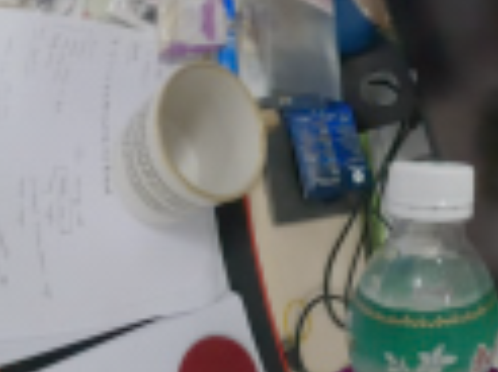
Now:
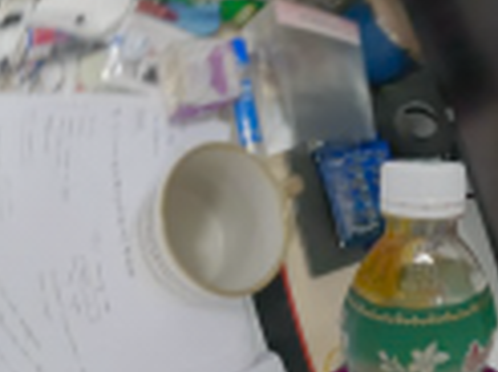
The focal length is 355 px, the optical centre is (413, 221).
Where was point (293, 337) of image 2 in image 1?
[254, 279]
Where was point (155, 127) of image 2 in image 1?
[147, 60]
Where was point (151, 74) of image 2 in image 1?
[150, 14]
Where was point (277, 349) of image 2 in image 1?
[238, 289]
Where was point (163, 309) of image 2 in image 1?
[134, 231]
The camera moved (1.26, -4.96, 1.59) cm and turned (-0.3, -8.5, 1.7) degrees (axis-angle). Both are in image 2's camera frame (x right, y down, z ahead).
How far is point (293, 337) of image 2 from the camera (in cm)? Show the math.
In image 1: (254, 279)
Lens distortion: too large to triangulate
Depth by eye ≈ 29.7 cm
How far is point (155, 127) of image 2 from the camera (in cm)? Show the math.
In image 1: (147, 60)
Lens distortion: too large to triangulate
Depth by eye ≈ 20.5 cm
